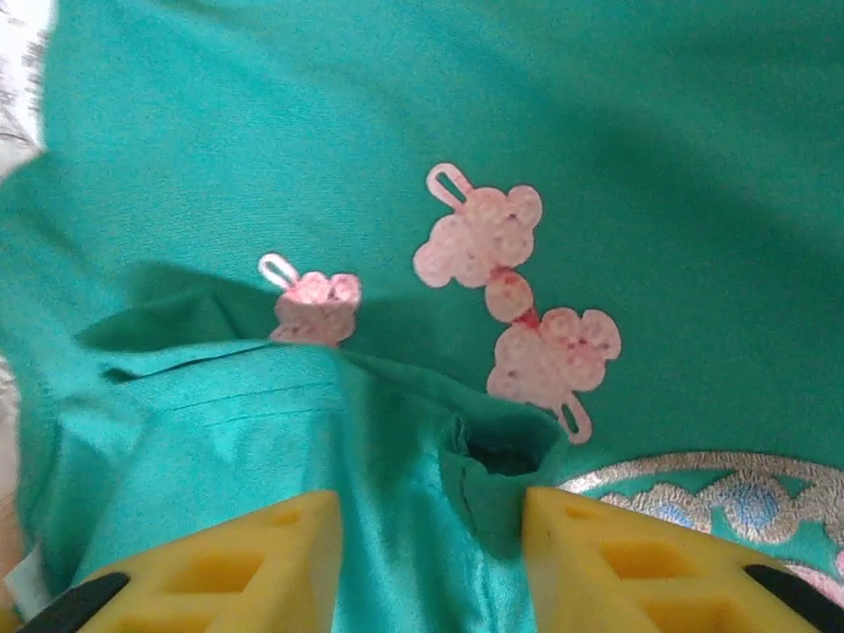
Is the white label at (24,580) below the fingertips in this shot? Yes.
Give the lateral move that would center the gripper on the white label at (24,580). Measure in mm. 122 millimetres left, more or less.
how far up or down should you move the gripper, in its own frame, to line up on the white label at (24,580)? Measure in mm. Move the gripper 66 millimetres down.
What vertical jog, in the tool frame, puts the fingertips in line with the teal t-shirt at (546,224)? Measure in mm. It's 42 millimetres up in the gripper's frame.
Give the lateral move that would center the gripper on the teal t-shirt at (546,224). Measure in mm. 25 millimetres right, more or less.
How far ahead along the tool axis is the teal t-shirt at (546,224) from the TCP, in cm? 4.0 centimetres along the approach axis.
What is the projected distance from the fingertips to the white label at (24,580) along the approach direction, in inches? It's 1.5 inches.
